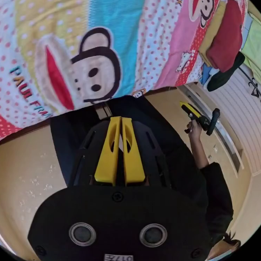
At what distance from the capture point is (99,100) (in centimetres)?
26.1

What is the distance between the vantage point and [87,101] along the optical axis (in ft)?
0.790

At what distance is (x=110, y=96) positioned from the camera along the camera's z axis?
27.6 cm

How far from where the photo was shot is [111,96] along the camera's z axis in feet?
0.916

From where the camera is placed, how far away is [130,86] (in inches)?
11.44

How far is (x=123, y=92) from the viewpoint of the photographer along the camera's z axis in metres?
0.294
